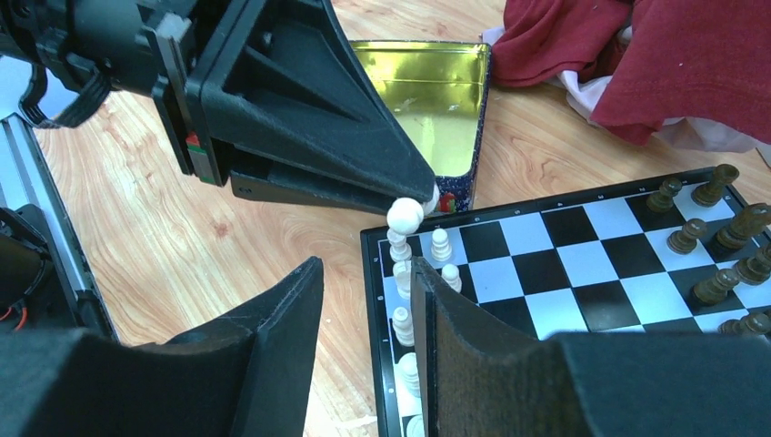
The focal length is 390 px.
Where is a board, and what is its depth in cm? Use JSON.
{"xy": [565, 261], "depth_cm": 27.7}
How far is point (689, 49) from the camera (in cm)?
19.3
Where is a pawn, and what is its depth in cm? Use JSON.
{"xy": [681, 241], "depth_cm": 26.1}
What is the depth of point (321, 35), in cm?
15.3
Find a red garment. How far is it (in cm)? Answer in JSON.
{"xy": [557, 38], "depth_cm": 34.6}
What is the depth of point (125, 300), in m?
0.338
